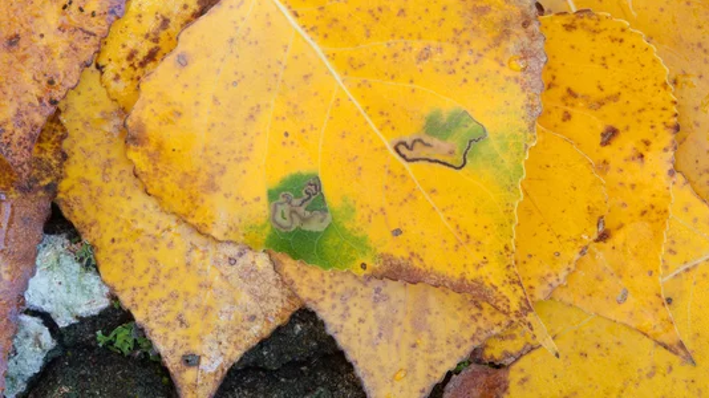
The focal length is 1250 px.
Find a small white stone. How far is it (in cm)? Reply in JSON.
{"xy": [64, 284], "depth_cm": 19.4}
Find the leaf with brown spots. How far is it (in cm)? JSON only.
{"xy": [363, 97], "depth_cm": 16.3}
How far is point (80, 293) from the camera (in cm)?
19.4
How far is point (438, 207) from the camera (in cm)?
15.9
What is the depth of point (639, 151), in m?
0.17
